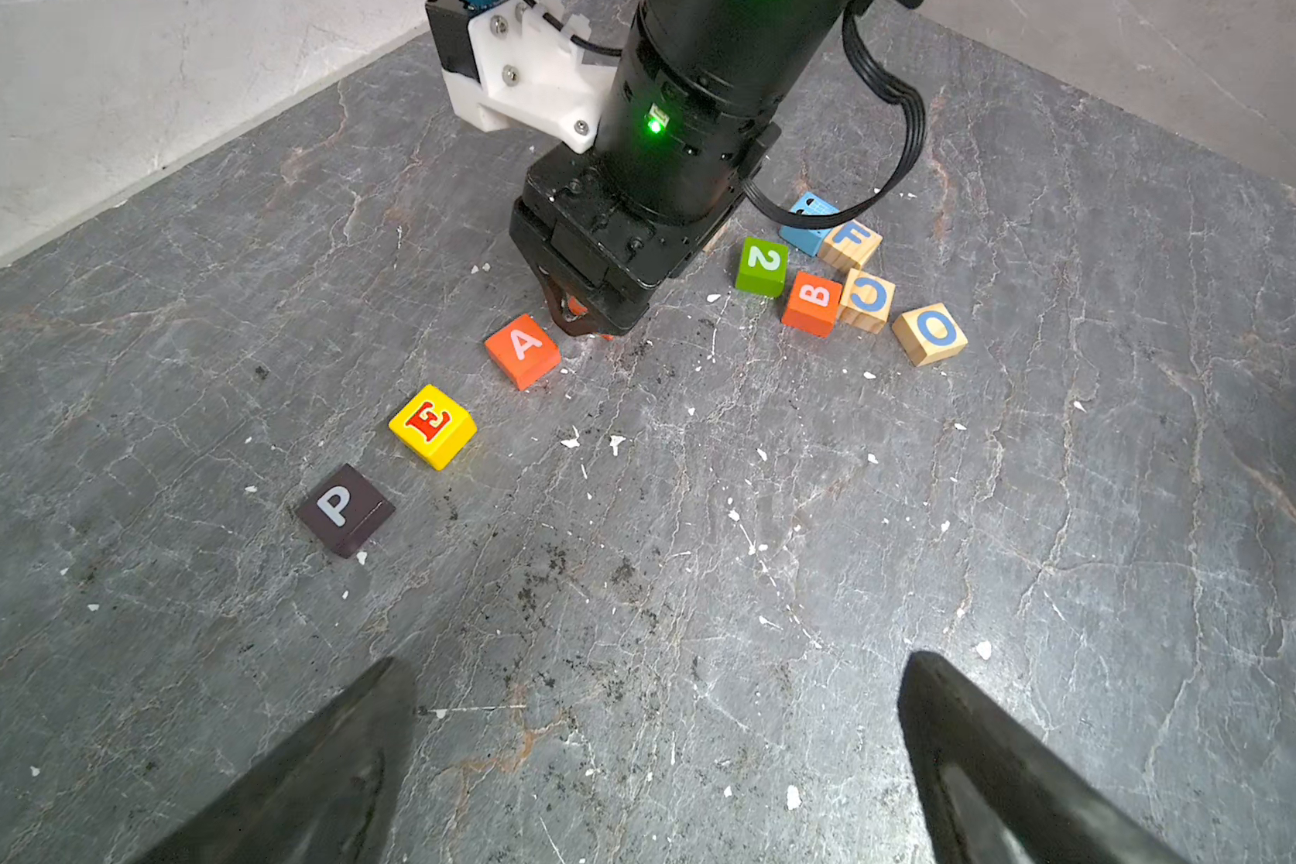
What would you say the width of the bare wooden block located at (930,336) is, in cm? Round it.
The breadth of the bare wooden block located at (930,336) is about 3 cm.
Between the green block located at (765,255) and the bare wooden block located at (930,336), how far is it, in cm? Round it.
The direct distance between the bare wooden block located at (930,336) and the green block located at (765,255) works out to 11 cm.
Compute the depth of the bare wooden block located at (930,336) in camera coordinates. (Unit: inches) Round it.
In this image, the depth of the bare wooden block located at (930,336) is roughly 12 in.
